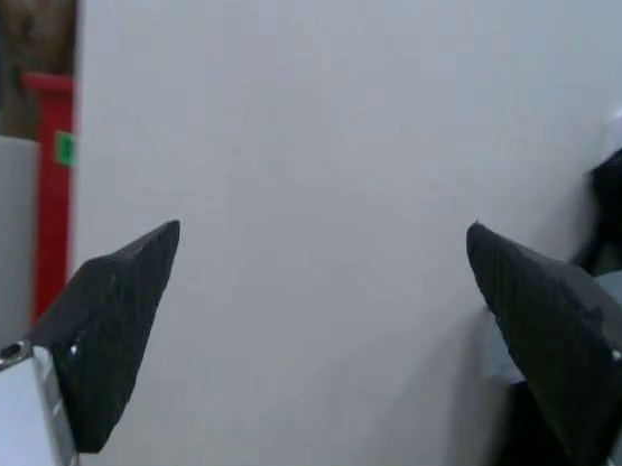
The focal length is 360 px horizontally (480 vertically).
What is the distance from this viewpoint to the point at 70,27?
0.719 m

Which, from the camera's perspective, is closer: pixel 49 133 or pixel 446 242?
pixel 446 242

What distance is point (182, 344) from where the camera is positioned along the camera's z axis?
0.442 meters

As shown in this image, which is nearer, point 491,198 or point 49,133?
point 491,198

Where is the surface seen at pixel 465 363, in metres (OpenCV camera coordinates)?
(0.178, 0.113, 0.426)

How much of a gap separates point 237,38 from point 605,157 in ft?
1.315

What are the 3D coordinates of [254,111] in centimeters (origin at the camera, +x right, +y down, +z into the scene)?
(-6.3, -10.2, 40.4)

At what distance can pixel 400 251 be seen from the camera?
0.414 meters

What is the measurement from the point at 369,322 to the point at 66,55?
0.748 m

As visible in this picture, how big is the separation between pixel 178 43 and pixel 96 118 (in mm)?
121

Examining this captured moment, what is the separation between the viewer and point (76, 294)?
0.083m

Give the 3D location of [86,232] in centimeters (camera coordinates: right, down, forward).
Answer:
(-27.7, 0.0, 43.1)

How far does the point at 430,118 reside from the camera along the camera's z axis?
0.395 metres

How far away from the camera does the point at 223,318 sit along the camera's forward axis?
0.435 meters

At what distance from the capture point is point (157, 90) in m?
0.405

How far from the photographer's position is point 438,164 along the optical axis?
401mm

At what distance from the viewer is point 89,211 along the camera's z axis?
0.428 m

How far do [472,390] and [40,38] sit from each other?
0.915 metres

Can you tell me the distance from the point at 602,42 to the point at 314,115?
0.967 feet

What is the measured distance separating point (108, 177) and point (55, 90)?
239 millimetres

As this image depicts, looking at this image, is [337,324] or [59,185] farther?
[59,185]
